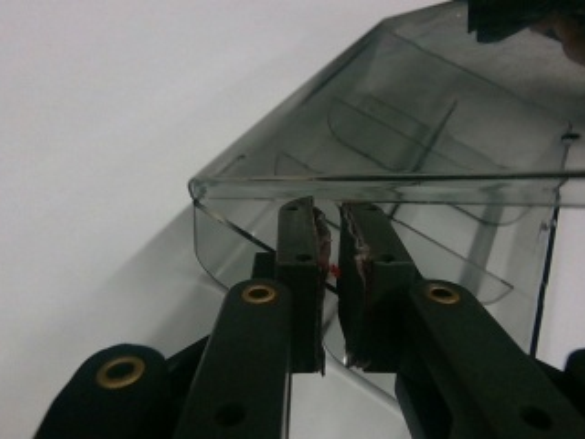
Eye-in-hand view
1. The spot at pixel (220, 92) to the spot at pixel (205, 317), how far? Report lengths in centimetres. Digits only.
14.9
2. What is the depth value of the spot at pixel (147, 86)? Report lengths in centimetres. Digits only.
23.6
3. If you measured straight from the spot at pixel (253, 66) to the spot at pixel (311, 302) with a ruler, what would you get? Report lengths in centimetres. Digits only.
23.0
